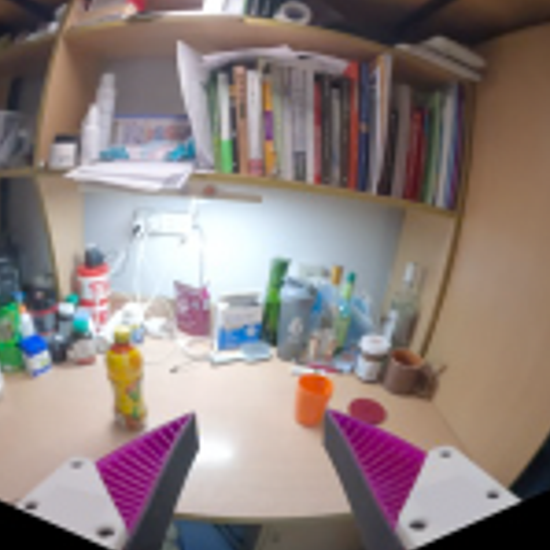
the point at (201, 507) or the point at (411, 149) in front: point at (201, 507)
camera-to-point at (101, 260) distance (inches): 32.6
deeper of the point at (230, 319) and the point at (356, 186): point at (230, 319)
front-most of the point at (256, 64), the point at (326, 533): point at (256, 64)
